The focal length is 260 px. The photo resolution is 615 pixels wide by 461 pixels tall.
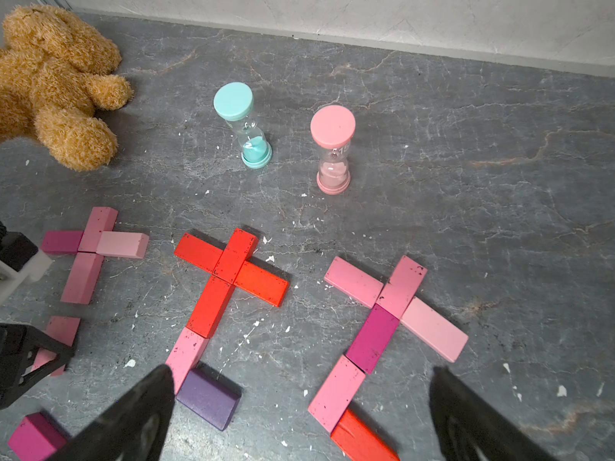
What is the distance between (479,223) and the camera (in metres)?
0.303

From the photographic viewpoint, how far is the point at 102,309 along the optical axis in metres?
0.324

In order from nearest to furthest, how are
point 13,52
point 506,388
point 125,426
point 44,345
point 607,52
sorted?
point 125,426, point 506,388, point 44,345, point 607,52, point 13,52

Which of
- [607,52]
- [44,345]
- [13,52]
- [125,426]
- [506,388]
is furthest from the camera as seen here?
[13,52]

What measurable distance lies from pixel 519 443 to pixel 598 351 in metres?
0.305

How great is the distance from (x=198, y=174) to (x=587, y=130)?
1.674 ft

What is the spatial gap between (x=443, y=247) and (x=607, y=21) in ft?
1.143

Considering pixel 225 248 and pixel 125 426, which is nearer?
pixel 125 426

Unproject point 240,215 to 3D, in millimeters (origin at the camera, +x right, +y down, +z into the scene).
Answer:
(-89, -18, 343)

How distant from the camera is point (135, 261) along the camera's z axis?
1.116 feet

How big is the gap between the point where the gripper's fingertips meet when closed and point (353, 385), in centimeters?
19.0

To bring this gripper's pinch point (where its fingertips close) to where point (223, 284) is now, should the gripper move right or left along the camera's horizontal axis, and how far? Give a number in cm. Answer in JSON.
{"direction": "left", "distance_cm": 9.7}

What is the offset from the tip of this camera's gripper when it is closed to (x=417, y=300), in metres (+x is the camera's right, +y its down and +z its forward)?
(0.115, 0.018, 0.177)

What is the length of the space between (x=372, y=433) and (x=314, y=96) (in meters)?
0.403

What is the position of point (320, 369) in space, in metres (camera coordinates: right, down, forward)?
(0.013, 0.137, 0.274)

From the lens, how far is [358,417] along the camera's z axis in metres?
0.255

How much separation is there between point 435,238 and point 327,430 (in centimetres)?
22.1

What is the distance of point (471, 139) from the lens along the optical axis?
340 millimetres

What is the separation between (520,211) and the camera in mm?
303

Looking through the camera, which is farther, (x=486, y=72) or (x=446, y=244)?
(x=486, y=72)

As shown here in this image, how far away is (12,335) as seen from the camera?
0.786 feet

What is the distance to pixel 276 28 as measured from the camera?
470 millimetres

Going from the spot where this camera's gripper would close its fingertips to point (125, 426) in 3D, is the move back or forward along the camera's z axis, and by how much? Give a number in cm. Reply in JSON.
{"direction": "back", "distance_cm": 2.7}

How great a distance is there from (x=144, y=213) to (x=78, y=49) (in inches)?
11.58

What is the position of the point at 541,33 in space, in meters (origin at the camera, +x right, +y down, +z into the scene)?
(0.324, -0.254, 0.361)

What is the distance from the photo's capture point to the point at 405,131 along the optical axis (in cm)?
35.5

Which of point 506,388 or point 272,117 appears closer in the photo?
point 506,388
